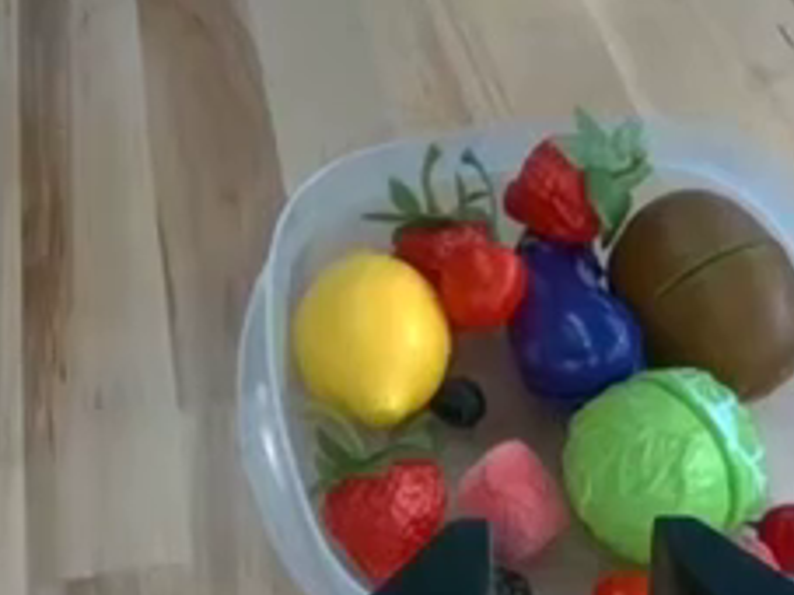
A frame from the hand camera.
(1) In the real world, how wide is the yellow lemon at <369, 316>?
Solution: approximately 4.4 centimetres
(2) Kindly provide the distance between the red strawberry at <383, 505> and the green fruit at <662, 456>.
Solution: approximately 7.2 centimetres
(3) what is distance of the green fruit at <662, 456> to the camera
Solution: approximately 28.7 centimetres
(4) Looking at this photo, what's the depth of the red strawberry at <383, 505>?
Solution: approximately 28.9 centimetres
